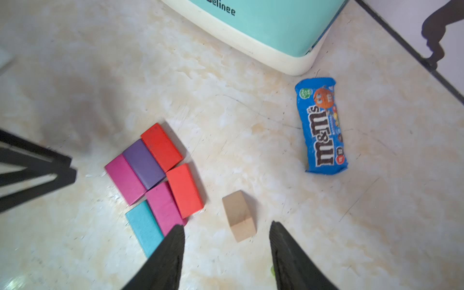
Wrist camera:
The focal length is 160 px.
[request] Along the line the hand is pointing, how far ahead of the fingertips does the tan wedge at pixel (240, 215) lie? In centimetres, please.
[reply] Around 8.0 cm forward.
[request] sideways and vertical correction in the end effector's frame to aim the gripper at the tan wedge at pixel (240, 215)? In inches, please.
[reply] It's 0.6 in to the right and 3.3 in down in the gripper's frame.
